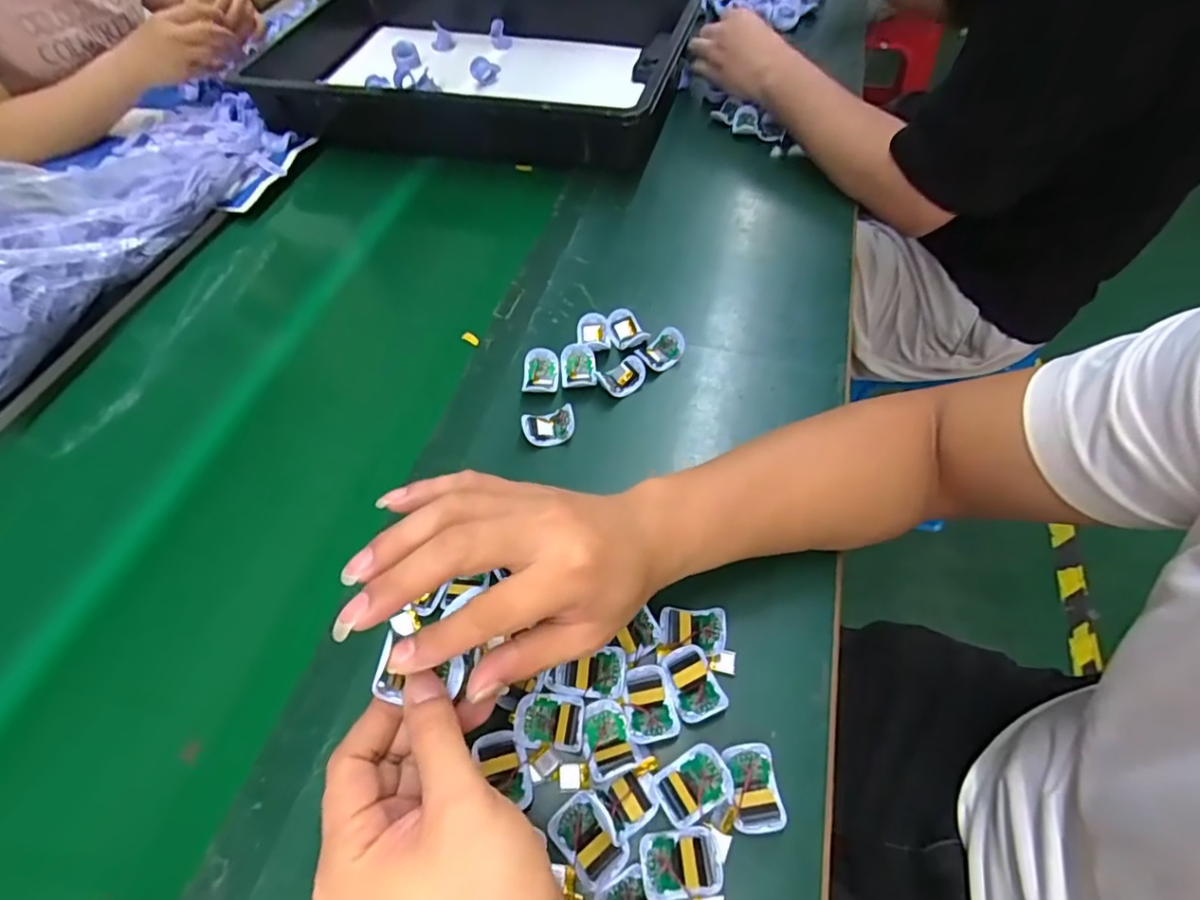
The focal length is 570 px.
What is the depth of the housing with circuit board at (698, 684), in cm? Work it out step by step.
Edge pixels: (674, 649), (709, 719)
True size ≈ 4.8 cm
Size in the image = √((709 - 674)² + (719 - 649)²) = 78 px
Depth = focal length × true size / size in the image = 570 × 4.8 / 78 = 35.1 cm
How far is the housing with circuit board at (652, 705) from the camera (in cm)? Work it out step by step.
Edge pixels: (641, 665), (659, 742)
True size ≈ 4.8 cm
Size in the image = √((659 - 641)² + (742 - 665)²) = 79 px
Depth = focal length × true size / size in the image = 570 × 4.8 / 79 = 34.6 cm
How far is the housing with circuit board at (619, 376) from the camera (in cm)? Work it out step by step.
Edge pixels: (604, 390), (645, 364)
True size ≈ 4.2 cm
Size in the image = √((645 - 604)² + (390 - 364)²) = 49 px
Depth = focal length × true size / size in the image = 570 × 4.2 / 49 = 48.9 cm
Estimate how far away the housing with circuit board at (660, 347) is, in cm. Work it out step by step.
Edge pixels: (645, 365), (683, 335)
True size ≈ 4.3 cm
Size in the image = √((683 - 645)² + (365 - 335)²) = 48 px
Depth = focal length × true size / size in the image = 570 × 4.3 / 48 = 51.1 cm
